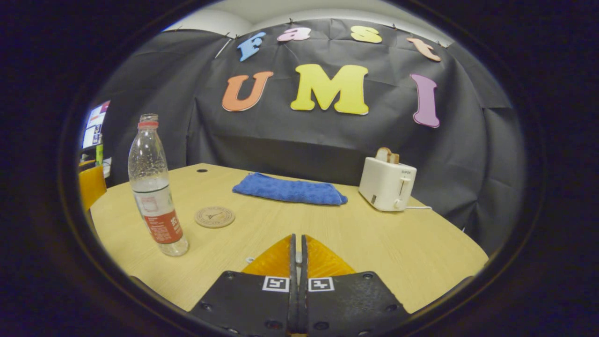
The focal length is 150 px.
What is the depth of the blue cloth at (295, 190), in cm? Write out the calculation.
Physical span ≈ 35.4 cm
Opposite edges: (240, 182), (347, 198)
Apparent span = √((347 − 240)² + (198 − 182)²) = 108 px
Depth = focal length × physical span ÷ apparent span = 150 × 35.4 ÷ 108 = 49.2 cm
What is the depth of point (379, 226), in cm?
32.7
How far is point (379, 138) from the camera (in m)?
0.577
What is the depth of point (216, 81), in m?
0.802
